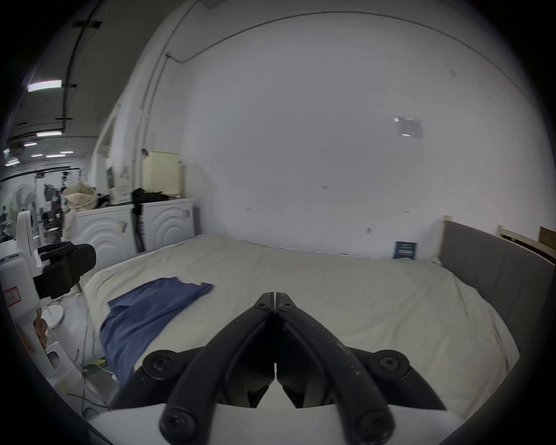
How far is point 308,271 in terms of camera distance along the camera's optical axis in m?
0.824

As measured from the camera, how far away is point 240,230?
1465mm

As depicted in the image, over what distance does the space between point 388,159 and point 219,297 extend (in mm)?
1290

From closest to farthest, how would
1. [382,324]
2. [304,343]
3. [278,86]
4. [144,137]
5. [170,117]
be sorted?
[304,343]
[382,324]
[278,86]
[144,137]
[170,117]

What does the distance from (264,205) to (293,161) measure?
1.393 ft

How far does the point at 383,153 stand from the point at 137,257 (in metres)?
1.798

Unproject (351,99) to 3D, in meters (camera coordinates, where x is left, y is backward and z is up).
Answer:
(-0.558, -0.939, 0.936)

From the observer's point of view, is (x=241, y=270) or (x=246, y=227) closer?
(x=241, y=270)

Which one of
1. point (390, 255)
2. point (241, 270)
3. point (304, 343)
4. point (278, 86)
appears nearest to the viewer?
point (304, 343)

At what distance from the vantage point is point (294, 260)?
95.6 centimetres

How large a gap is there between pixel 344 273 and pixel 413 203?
74.7 cm

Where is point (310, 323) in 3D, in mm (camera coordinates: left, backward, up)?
(-16, -71, -50)

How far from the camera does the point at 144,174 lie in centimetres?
125.4

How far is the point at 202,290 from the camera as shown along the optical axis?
58.3cm

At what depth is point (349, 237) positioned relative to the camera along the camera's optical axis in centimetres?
111.7

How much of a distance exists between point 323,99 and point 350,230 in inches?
40.69

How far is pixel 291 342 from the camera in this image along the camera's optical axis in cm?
6.8

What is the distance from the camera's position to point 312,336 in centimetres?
6.1

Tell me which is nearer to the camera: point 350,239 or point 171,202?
point 350,239

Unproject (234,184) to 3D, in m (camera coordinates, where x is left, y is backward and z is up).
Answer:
(0.390, -1.424, 0.343)

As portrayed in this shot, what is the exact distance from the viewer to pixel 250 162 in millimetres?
1332

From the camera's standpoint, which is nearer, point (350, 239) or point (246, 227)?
point (350, 239)

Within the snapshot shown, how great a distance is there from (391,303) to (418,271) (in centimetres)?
45.0
